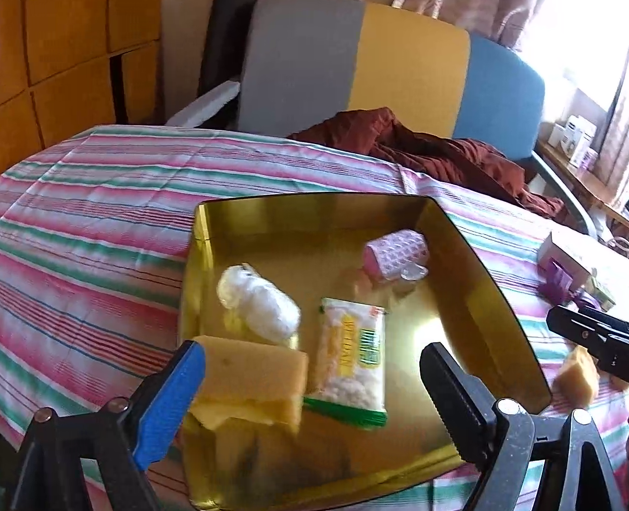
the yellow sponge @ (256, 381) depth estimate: 0.161 metres
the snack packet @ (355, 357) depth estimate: 0.210 metres
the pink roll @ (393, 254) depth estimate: 0.288 metres
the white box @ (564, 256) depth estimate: 0.343 metres
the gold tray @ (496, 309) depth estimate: 0.243 metres
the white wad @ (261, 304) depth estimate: 0.223 metres
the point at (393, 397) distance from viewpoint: 0.213 metres
